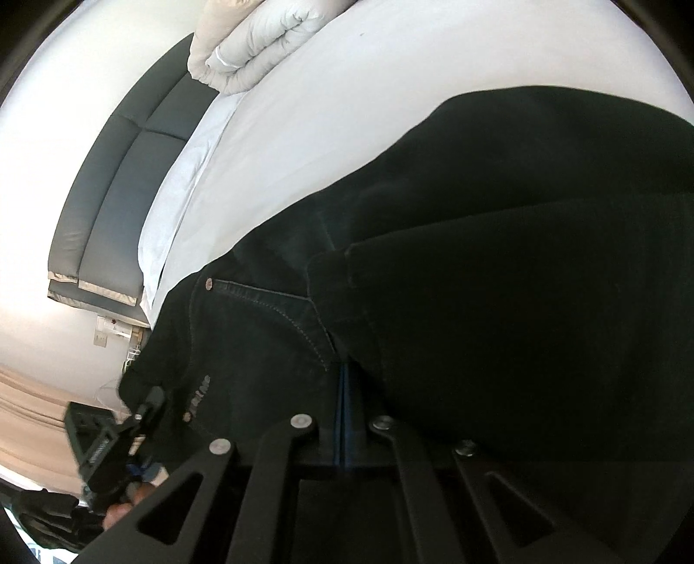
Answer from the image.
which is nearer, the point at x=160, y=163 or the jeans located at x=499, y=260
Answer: The jeans located at x=499, y=260 sits closer.
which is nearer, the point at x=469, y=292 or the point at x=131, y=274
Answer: The point at x=469, y=292 sits closer.
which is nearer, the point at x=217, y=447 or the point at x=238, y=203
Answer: The point at x=217, y=447 sits closer.
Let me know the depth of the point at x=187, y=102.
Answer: 97.8 cm from the camera.
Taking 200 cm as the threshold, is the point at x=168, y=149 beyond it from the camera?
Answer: No
